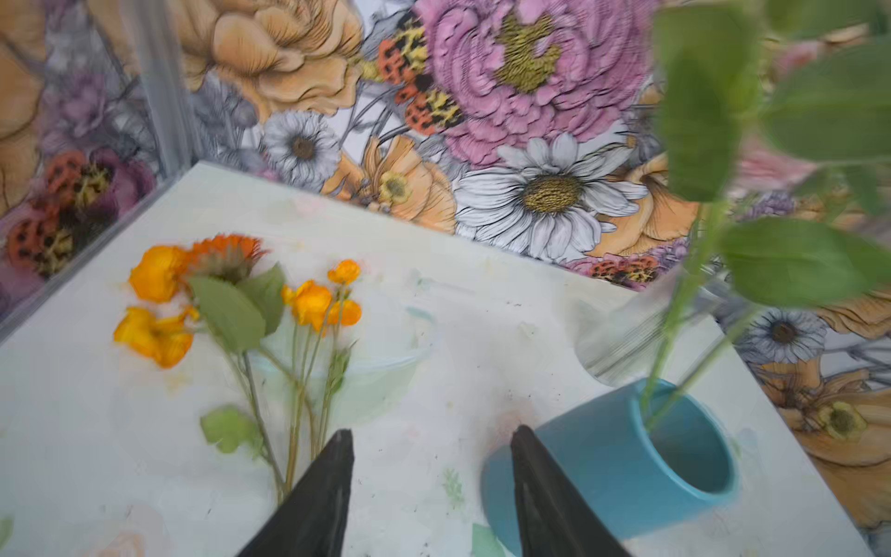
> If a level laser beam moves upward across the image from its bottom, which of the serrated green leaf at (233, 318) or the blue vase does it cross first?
the blue vase
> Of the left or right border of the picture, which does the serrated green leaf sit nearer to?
left
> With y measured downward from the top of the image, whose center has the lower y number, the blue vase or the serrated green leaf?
the serrated green leaf
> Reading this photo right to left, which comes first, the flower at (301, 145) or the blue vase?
the blue vase
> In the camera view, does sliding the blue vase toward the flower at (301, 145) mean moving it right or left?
left
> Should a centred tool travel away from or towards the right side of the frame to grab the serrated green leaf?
away from
